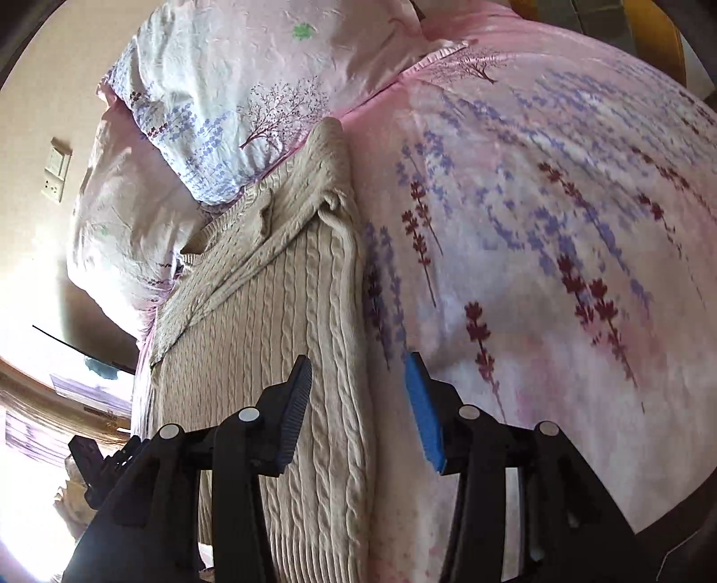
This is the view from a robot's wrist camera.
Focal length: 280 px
depth of the spot at pixel <344, 181>:
20.7 centimetres
depth of the spot at pixel <475, 97>:
17.8 centimetres
depth of the spot at pixel <205, 266>:
37.4 centimetres
depth of the spot at pixel <146, 274>:
44.2 centimetres
